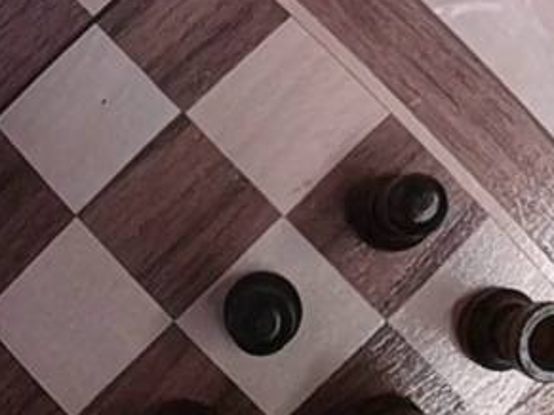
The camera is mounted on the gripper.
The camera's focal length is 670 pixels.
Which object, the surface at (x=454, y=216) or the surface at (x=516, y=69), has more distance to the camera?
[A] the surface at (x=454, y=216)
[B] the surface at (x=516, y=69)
B
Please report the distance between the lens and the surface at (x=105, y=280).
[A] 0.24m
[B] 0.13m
B
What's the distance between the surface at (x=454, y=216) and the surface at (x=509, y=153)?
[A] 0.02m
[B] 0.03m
A
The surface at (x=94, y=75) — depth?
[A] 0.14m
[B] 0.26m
A
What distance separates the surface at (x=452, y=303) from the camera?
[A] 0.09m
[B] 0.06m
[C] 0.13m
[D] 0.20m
C
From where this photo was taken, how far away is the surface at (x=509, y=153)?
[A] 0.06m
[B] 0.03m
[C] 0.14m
C
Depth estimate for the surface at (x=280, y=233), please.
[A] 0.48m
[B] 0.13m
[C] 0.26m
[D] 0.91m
B
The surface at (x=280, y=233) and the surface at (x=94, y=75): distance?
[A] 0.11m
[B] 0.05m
B
